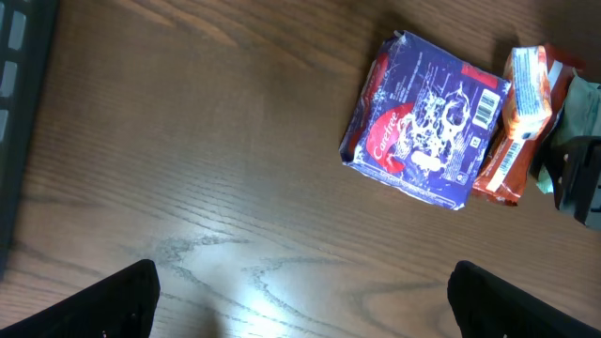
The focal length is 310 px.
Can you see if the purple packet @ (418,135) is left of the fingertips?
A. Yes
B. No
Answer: B
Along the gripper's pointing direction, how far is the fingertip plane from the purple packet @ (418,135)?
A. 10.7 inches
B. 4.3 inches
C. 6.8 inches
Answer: C
